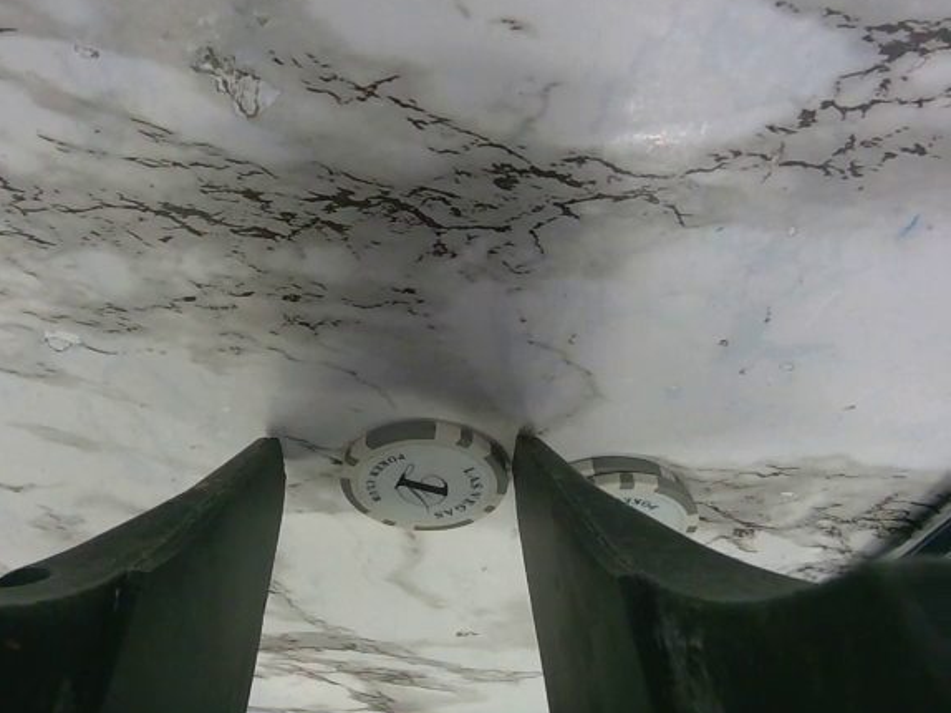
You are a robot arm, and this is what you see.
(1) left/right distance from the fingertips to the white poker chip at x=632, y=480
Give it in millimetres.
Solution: Around 53mm to the right.
